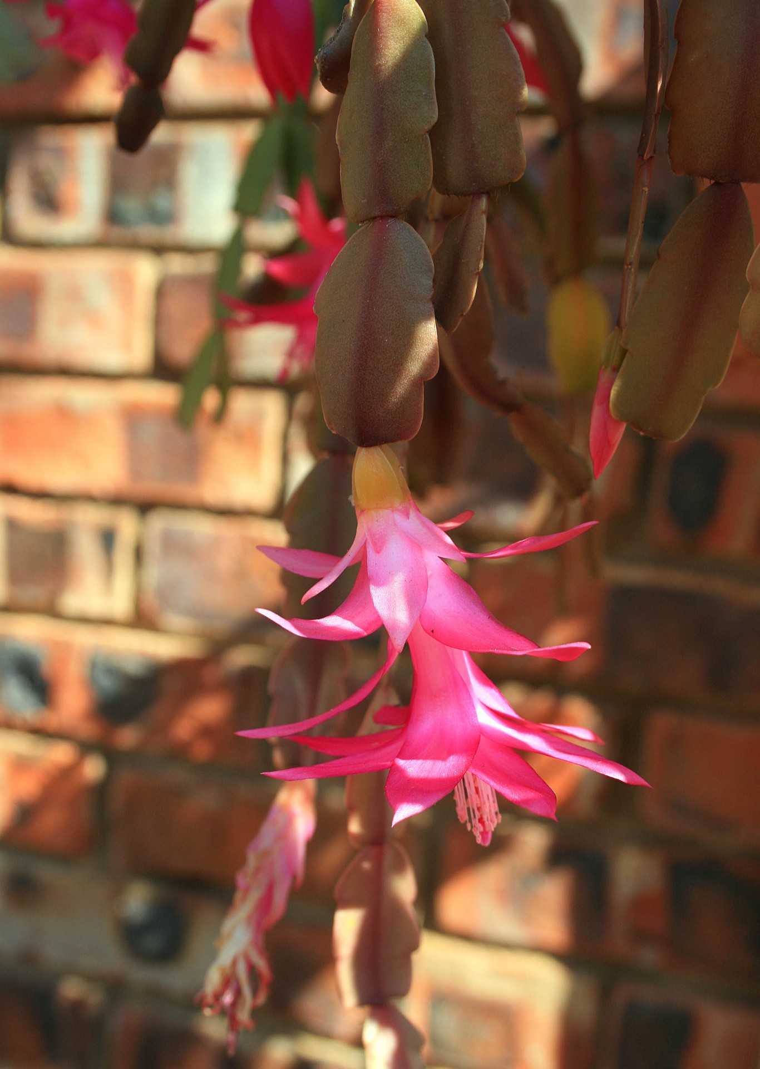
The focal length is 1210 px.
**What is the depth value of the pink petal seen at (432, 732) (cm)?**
17.6 centimeters

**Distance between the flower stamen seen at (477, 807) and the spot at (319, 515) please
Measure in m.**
0.059 meters

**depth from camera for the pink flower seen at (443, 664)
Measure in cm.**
18.4 centimeters

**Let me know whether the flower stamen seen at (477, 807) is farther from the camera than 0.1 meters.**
yes

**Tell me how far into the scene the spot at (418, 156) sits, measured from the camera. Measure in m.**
0.176 meters

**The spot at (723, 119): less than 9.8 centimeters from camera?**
no

